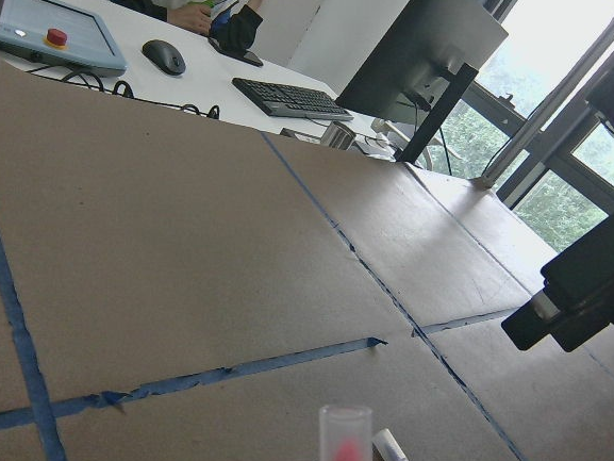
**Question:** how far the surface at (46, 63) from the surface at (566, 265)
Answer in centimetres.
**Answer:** 80.5 centimetres

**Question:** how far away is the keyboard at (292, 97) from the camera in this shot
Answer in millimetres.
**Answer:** 1328 millimetres

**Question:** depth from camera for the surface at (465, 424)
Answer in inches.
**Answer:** 18.6 inches

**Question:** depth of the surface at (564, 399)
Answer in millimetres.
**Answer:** 625 millimetres

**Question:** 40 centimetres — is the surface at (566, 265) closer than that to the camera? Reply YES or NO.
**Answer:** YES

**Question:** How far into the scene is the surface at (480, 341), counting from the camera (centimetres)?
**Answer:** 62.5 centimetres

